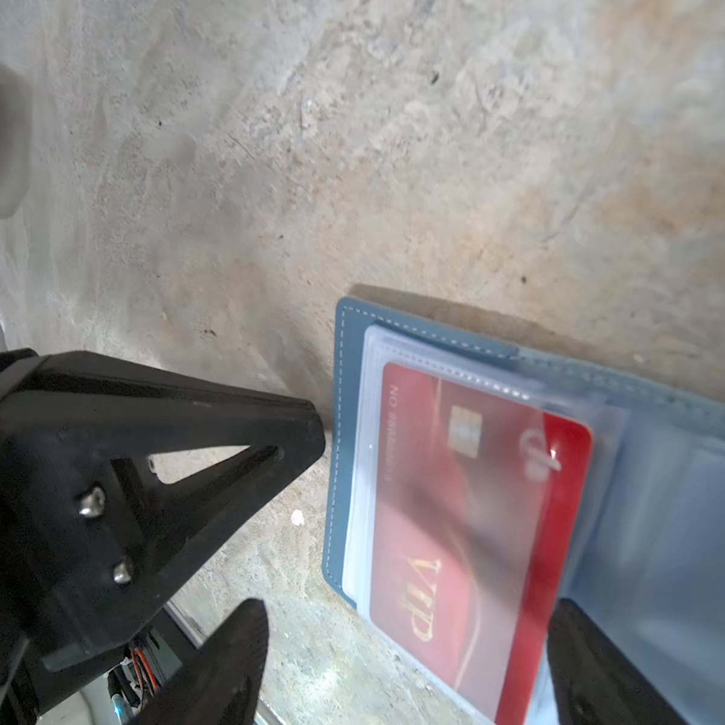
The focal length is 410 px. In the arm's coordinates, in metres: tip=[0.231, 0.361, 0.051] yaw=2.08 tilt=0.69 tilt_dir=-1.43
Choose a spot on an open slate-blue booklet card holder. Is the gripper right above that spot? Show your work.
Open slate-blue booklet card holder: pixel (341, 389)
Going straight down, the gripper lands at: (445, 571)
Gap right in the image ~ -0.041 m
Gap up in the image ~ 0.041 m
Image right, in the arm's axes = (cos(yaw), sin(yaw)) = (cos(2.08), sin(2.08)) = (-0.487, 0.873)
Image up, in the arm's axes = (-sin(yaw), cos(yaw)) = (-0.873, -0.487)
Move = gap right * image right + gap up * image up = -0.041 * (-0.487, 0.873) + 0.041 * (-0.873, -0.487) = (-0.016, -0.056) m
New position = tip + move = (0.231, 0.361) + (-0.016, -0.056) = (0.215, 0.305) m
Distance to move = sqrt((-0.016)**2 + (-0.056)**2) = 0.058 m
Lined up (within 0.02 m)? 0.058 >= 0.02, so no
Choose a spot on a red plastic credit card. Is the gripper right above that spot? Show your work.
Red plastic credit card: pixel (469, 502)
Going straight down, the gripper lands at: (445, 571)
Gap right in the image ~ 0.006 m
Gap up in the image ~ 0.021 m
Image right, in the arm's axes = (cos(yaw), sin(yaw)) = (cos(2.08), sin(2.08)) = (-0.487, 0.873)
Image up, in the arm's axes = (-sin(yaw), cos(yaw)) = (-0.873, -0.487)
Move = gap right * image right + gap up * image up = 0.006 * (-0.487, 0.873) + 0.021 * (-0.873, -0.487) = (-0.021, -0.005) m
New position = tip + move = (0.231, 0.361) + (-0.021, -0.005) = (0.210, 0.356) m
Distance to move = sqrt((-0.021)**2 + (-0.005)**2) = 0.022 m
Lined up (within 0.02 m)? 0.022 >= 0.02, so no
